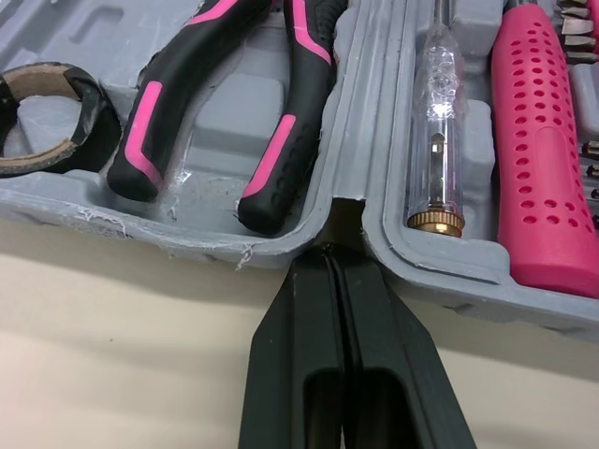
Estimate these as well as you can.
| the point at (19, 98) observed depth (mm) | 110 |
| the point at (238, 79) observed depth (mm) | 119 |
| the point at (500, 415) observed depth (mm) | 90 |
